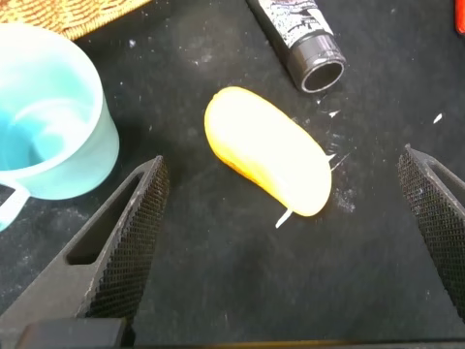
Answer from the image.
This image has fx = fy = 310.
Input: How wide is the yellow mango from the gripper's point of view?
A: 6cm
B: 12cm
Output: A: 6cm
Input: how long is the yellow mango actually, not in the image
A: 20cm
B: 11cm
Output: B: 11cm
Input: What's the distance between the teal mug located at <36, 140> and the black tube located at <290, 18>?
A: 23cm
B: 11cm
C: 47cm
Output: A: 23cm
